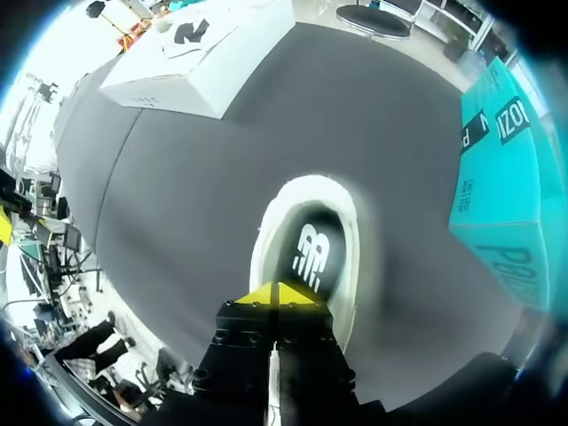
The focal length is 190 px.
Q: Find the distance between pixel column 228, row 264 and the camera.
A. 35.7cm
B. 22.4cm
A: B
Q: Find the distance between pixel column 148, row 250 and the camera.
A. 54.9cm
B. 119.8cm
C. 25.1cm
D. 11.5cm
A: C
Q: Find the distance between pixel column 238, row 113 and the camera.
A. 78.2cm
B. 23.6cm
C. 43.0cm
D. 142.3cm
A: B
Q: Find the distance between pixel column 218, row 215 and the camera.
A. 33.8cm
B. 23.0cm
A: B
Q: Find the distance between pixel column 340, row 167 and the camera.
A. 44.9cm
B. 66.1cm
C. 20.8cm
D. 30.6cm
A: C
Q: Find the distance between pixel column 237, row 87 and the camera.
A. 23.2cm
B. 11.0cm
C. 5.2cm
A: A
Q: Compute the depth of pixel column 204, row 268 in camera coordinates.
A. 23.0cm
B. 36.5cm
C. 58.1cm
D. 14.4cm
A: A
